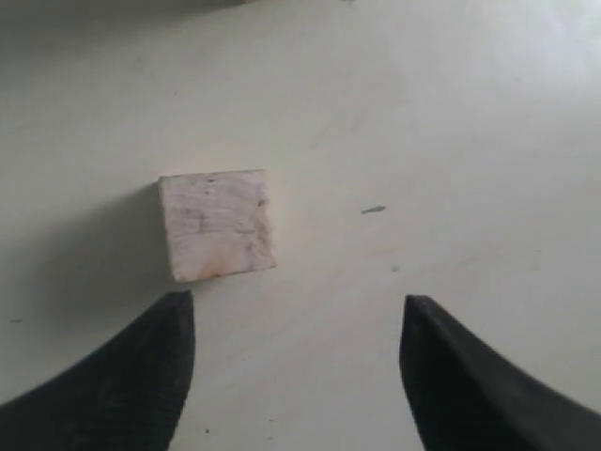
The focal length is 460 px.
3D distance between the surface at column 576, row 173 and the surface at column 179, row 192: 23.0cm
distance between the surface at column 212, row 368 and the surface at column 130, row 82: 12.9cm
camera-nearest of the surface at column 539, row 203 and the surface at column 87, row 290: the surface at column 87, row 290
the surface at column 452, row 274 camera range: 24.5cm
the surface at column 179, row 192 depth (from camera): 16.3cm
